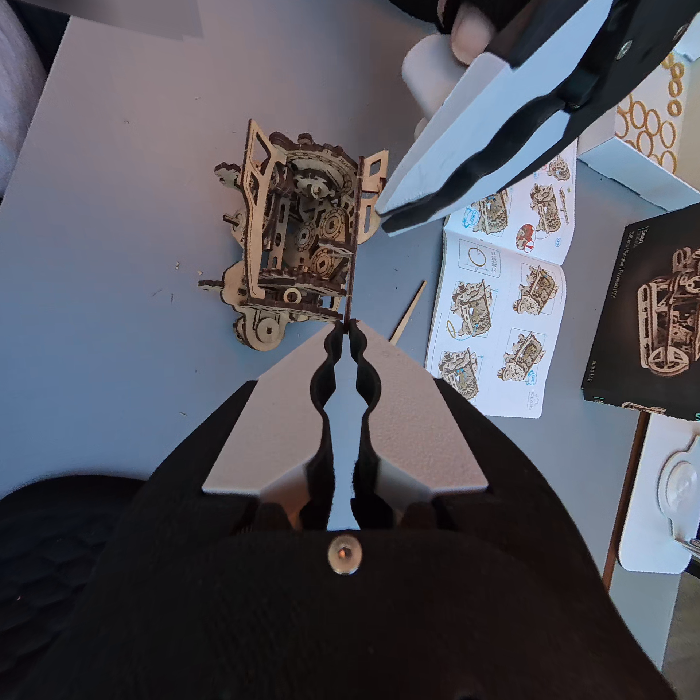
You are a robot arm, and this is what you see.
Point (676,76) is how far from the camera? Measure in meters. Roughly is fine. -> roughly 0.34 m
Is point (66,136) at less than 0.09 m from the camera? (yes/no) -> no
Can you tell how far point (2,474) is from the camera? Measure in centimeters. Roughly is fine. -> roughly 15 cm
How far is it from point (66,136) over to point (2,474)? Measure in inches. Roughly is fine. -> roughly 7 in
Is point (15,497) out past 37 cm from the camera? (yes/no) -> no
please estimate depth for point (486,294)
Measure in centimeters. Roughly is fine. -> roughly 25 cm
